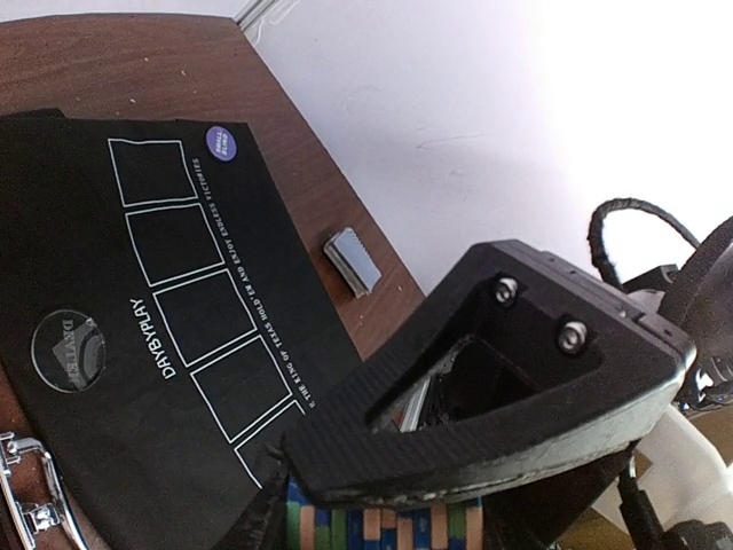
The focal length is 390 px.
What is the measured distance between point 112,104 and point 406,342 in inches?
16.77

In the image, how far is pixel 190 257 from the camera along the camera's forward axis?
34.5cm

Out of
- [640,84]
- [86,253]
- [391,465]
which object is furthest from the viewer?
[640,84]

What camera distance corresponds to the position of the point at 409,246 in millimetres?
752

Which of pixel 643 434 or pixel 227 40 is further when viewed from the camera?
pixel 227 40

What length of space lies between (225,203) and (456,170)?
0.418 meters

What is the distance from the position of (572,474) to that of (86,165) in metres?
0.399

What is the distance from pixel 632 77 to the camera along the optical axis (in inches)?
18.87

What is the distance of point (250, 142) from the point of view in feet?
1.557

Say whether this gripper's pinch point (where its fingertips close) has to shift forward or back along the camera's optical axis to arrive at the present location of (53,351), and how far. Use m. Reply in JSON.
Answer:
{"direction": "forward", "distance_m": 0.111}

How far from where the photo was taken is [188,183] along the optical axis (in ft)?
1.208

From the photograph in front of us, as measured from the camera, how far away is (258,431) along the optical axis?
334 mm

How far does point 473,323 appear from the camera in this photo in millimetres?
97

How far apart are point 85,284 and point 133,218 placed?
0.083 metres

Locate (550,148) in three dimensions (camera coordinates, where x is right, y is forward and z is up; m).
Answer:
(0.297, 0.589, 0.235)

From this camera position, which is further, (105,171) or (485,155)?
(485,155)

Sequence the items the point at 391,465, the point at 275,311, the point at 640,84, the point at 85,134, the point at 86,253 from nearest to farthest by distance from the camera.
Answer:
the point at 391,465 → the point at 86,253 → the point at 85,134 → the point at 275,311 → the point at 640,84

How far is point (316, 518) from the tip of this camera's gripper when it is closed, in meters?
0.029

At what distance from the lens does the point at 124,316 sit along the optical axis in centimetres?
26.7

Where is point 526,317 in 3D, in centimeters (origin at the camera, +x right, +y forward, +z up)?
(3.6, 8.7, -0.8)

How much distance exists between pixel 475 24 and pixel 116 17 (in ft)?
1.793

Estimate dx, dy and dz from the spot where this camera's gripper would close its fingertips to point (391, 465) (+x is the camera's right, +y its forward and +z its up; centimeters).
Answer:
(0.1, -3.5, 2.3)

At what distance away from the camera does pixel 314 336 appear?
17.56 inches

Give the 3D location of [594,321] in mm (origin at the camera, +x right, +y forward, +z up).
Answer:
(47, 75, -8)

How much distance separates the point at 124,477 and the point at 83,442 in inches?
1.56

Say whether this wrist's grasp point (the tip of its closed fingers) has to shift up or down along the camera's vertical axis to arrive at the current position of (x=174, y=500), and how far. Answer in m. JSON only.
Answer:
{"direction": "down", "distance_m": 0.114}
